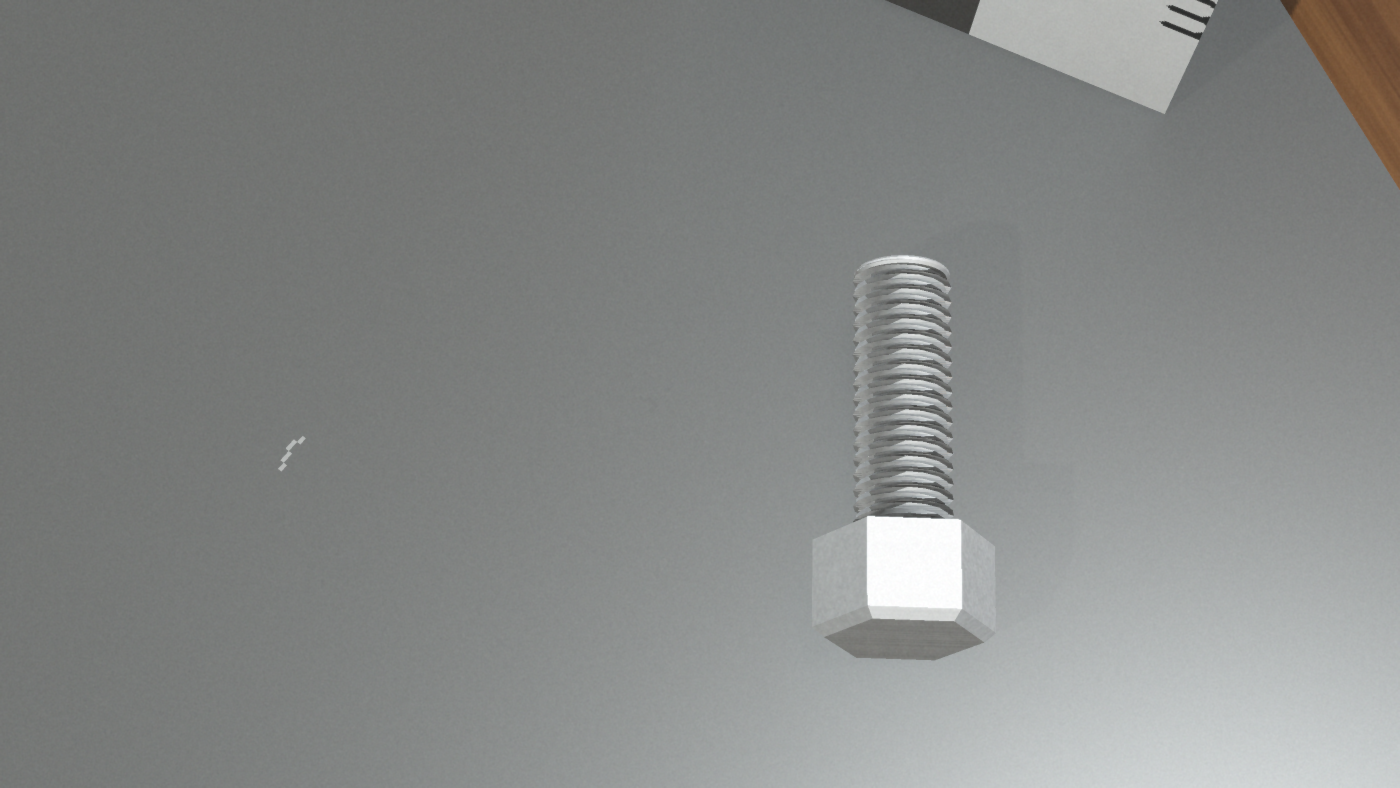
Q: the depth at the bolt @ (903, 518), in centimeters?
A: 55cm
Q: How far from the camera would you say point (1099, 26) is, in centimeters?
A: 59cm
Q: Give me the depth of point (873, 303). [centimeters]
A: 57cm
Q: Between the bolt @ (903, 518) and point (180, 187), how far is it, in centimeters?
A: 13cm
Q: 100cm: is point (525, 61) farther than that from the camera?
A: no
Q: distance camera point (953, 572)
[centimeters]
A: 55cm
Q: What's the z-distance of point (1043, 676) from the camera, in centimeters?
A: 57cm
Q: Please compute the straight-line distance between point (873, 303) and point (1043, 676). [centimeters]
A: 7cm
